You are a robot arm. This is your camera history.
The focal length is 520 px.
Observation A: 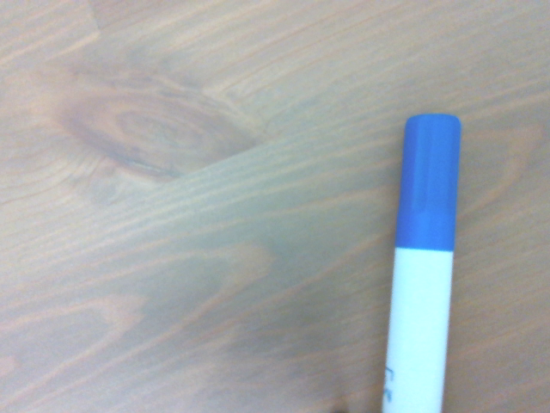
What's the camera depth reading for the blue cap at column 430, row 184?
5.2 inches

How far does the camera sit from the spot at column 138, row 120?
5.9 inches

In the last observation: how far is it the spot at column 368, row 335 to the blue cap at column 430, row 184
1.8 inches

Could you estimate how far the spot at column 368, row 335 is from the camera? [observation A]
5.8 inches

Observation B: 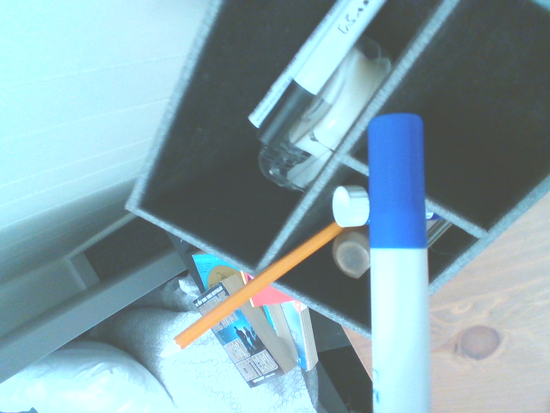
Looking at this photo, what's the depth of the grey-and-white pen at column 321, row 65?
9.9 inches

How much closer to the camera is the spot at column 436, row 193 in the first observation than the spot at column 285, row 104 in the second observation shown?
5.0 inches

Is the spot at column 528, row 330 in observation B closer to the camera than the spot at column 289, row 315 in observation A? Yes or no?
no

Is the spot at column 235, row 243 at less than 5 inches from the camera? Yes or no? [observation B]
no

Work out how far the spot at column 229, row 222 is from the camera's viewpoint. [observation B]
11.0 inches

